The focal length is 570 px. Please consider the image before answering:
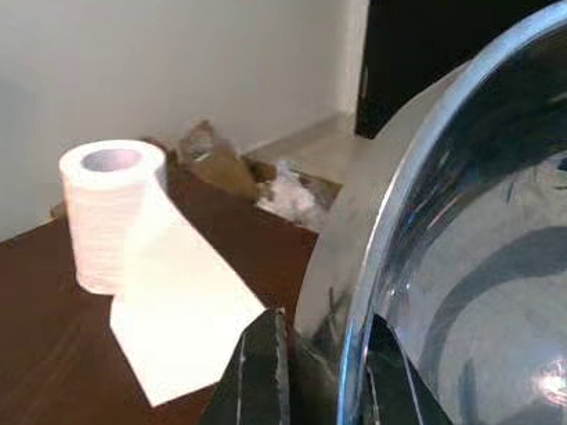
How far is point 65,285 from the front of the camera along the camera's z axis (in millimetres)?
420

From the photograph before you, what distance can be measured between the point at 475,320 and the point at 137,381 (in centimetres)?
25.2

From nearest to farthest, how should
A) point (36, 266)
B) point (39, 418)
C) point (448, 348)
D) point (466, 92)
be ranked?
point (466, 92) < point (448, 348) < point (39, 418) < point (36, 266)

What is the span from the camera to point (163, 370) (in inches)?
13.42

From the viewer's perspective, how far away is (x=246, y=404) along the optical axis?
2.85 inches

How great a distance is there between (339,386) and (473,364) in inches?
2.95

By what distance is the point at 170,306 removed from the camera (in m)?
0.37

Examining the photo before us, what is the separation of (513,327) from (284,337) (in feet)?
0.27

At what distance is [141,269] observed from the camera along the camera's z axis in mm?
374

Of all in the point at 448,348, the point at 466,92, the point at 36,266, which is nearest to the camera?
the point at 466,92

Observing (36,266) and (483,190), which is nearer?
(483,190)

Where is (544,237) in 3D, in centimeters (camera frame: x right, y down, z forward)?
(6.6, 0.7, 14.6)

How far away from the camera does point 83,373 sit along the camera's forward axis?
1.112ft

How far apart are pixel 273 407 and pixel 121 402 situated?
0.28 meters

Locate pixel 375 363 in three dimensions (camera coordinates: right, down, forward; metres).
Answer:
(0.013, 0.021, 0.079)

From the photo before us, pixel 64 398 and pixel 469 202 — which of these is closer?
pixel 469 202

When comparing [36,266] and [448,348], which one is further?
[36,266]

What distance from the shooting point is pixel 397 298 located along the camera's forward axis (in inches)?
5.08

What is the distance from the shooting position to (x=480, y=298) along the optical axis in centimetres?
13.9

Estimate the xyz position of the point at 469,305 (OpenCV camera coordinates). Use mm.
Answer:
(45, 23, 138)

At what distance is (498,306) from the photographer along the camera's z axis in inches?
5.54

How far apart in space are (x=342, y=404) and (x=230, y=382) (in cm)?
1.6

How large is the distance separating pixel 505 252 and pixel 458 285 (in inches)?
0.62
